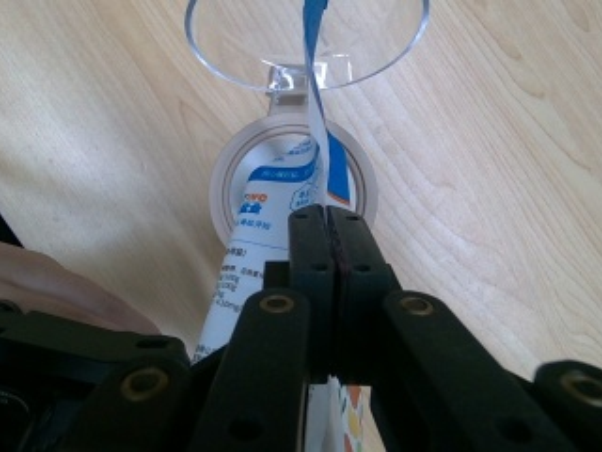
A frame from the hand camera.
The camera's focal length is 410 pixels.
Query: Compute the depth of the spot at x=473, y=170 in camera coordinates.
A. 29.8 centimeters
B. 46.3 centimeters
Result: A
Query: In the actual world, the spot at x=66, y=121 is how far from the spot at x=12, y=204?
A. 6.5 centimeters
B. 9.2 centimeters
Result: A
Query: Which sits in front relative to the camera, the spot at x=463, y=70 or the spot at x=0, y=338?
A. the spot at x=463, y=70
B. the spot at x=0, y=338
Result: B
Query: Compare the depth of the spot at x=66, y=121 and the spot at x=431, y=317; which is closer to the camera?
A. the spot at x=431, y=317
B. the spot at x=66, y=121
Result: A
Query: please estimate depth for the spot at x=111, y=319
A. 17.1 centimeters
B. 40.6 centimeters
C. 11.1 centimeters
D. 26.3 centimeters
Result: A
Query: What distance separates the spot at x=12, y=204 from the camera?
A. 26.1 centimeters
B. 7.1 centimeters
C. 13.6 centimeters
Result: A
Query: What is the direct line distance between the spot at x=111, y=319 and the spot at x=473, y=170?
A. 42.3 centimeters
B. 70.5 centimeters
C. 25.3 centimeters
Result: C
